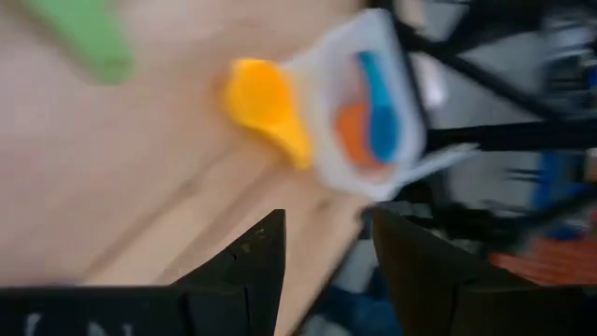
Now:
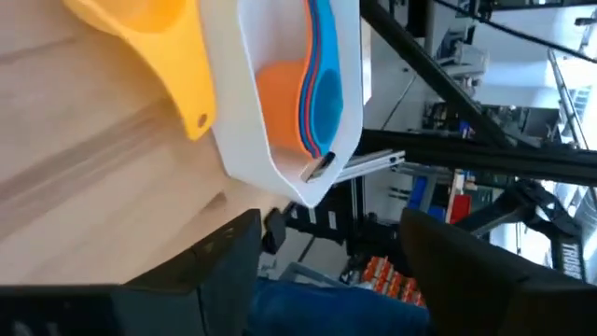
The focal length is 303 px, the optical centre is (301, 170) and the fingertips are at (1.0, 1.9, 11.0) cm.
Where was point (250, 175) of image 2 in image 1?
[342, 186]
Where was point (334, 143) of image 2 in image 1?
[396, 153]
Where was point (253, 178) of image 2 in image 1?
[342, 188]
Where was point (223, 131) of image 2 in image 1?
[320, 162]
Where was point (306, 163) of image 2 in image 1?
[380, 171]
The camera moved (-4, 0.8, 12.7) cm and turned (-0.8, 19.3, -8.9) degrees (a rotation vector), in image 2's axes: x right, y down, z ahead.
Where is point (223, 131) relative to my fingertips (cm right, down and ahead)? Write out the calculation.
In image 1: (320, 162)
Lens distortion: small
Without the rotation = (320, 162) rotated by (0.8, -19.3, 8.9) degrees = (218, 152)
Disparity in y = 152 - 131 = 21 px
Pixels from centre = 152 - 170 = -18 px
Depth = (focal length * move down - pixels from centre * move ahead) / disparity = (303 * 0.8 - (-18) * 12.7) / 21 = (242.4 - (-228.6)) / 21 = 471 / 21 = 22.4 cm
Right of the camera = (x - centre x) * depth / focal length = (223 - 301) * 22.4 / 303 = -5.8 cm
Down from the camera = (y - centre y) * depth / focal length = (131 - 170) * 22.4 / 303 = -2.9 cm
Offset = (right, down, depth) - fingertips = (-5.8, -2.9, 22.4) - (1.0, 1.9, 11.0) = (-6.8, -4.8, 11.4) cm
Between the fingers? no
